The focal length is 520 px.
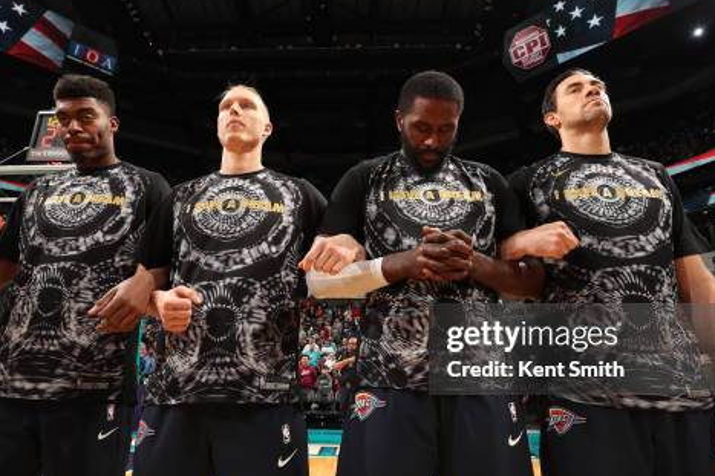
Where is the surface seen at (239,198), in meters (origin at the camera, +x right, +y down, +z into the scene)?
(-0.46, -0.15, 2.02)

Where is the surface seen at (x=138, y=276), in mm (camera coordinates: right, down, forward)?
(-767, 135, 1809)

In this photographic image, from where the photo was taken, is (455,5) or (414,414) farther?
(455,5)

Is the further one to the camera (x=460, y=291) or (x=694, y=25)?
(x=694, y=25)

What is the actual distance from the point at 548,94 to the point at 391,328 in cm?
138

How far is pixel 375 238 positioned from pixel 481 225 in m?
0.37

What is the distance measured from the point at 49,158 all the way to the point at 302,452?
6.10m

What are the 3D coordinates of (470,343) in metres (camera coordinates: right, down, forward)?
(0.35, 0.33, 1.65)

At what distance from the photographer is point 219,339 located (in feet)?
5.82

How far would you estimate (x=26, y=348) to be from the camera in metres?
1.90

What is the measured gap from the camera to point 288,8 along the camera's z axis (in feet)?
43.0

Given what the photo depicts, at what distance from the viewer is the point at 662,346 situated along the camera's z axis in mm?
1741

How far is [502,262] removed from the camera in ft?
5.66

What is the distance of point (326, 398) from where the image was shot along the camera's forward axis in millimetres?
11035

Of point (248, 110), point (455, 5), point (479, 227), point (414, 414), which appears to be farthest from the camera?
point (455, 5)

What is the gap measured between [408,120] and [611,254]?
0.85 meters

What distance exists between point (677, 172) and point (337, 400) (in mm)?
12084

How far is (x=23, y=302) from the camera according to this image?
1.99m

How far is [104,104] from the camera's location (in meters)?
2.28

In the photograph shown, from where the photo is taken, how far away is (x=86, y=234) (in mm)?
2040

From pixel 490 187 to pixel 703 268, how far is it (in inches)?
32.9

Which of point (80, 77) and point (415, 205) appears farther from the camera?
point (80, 77)

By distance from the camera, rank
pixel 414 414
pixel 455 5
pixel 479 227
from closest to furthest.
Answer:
1. pixel 414 414
2. pixel 479 227
3. pixel 455 5
